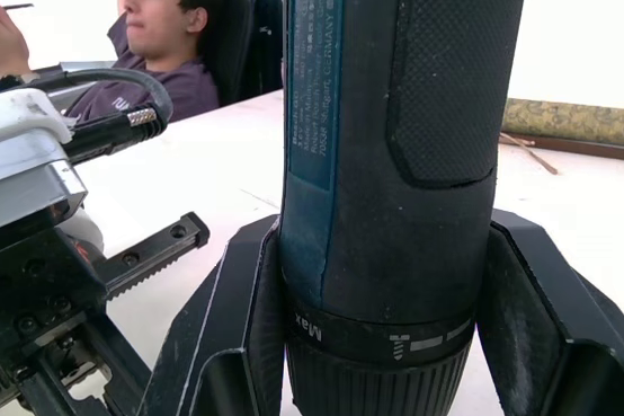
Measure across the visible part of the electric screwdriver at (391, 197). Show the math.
Real span ≈ 3.4 cm
Opposite edges: (283, 195), (492, 199)
Span in pixels = √((492 - 283)² + (199 - 195)²) = 209 px
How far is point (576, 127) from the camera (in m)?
0.482
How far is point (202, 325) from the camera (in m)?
0.063
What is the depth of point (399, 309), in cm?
7.1
